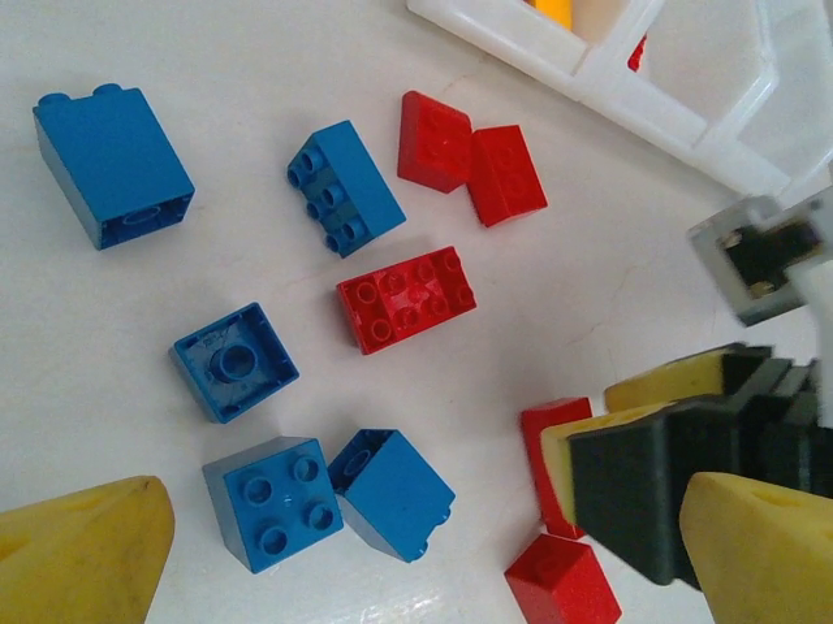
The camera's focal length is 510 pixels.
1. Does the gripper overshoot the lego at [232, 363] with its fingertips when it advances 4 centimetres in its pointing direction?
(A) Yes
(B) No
B
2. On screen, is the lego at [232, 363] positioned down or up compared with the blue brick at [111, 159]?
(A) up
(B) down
B
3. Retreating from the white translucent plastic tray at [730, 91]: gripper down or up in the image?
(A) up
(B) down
B
